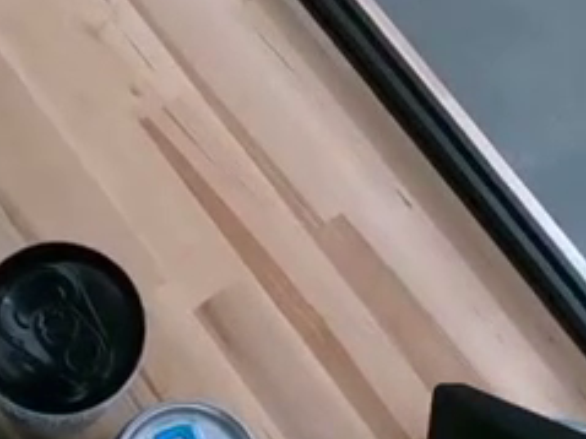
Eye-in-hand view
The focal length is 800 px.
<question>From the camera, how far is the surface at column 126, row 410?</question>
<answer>Somewhere near 41.1 cm.</answer>
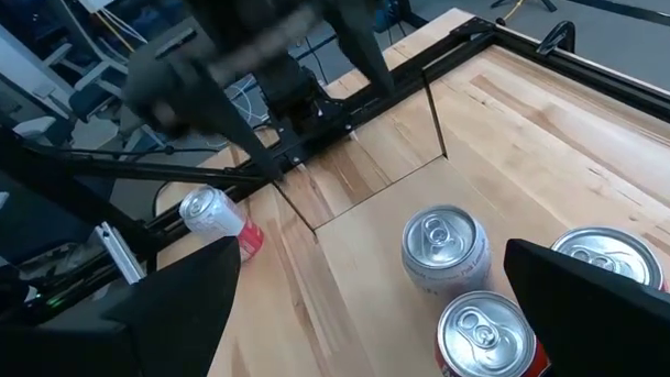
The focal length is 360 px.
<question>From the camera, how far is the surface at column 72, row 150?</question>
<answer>Somewhere near 54.0 cm.</answer>
